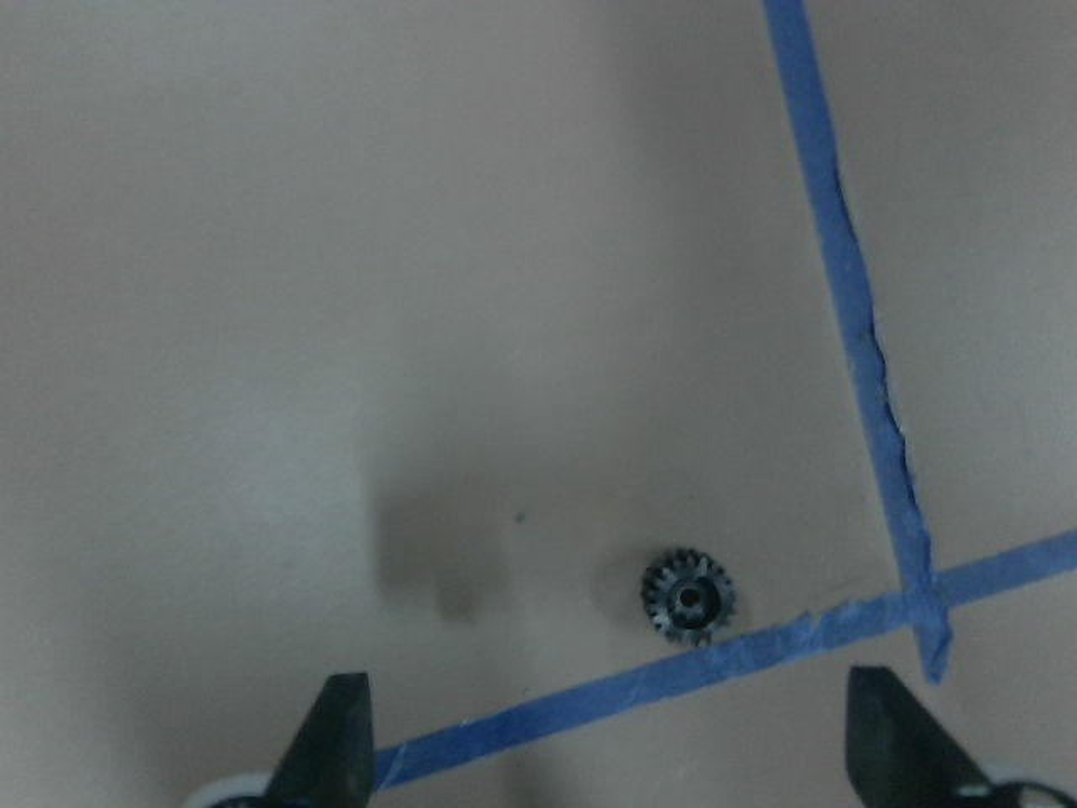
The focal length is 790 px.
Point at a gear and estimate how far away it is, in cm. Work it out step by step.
Pixel: (690, 598)
Endpoints: (652, 564), (721, 627)
Apparent size = sqrt((721 - 652)^2 + (627 - 564)^2) = 93 px
Physical size ≈ 2.3 cm
Distance from the camera = focal length * physical size / apparent size = 790 * 2.3 / 93 = 19.5 cm
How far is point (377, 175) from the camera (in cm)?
17.4
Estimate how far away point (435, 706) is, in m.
0.189
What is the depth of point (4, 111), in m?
0.169
